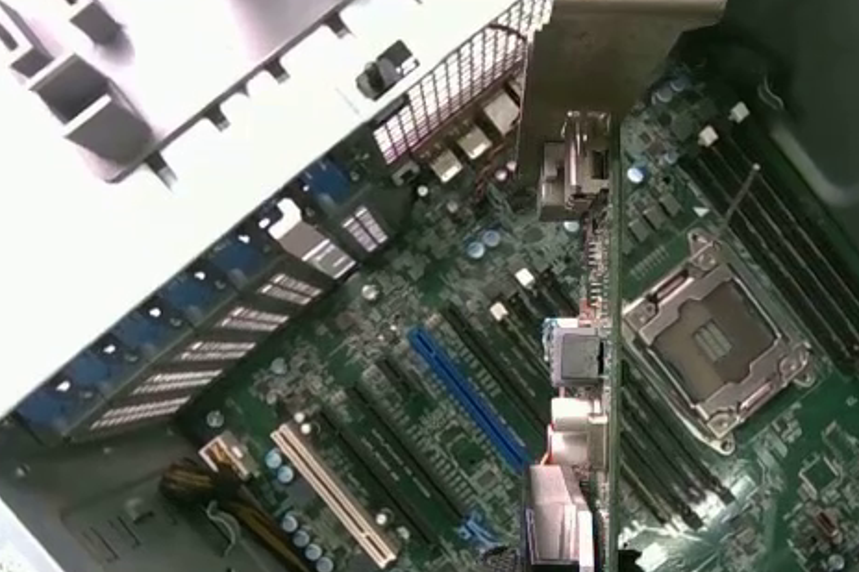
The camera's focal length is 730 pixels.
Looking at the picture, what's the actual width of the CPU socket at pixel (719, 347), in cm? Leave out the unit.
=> 8.3
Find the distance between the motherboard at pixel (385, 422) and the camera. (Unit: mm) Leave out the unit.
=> 360
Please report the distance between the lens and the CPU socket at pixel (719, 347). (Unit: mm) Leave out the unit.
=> 377
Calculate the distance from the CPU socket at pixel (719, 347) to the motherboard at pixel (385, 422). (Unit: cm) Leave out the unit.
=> 17.4
